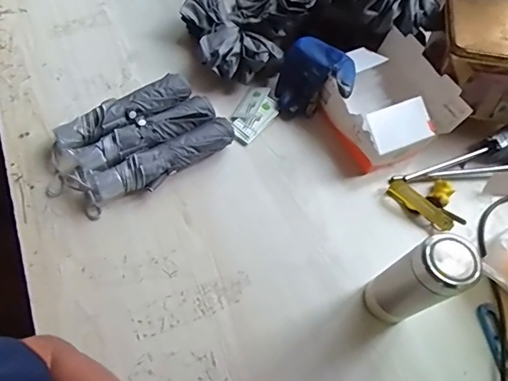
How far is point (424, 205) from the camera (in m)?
0.694
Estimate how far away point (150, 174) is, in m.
0.706
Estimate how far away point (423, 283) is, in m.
0.524
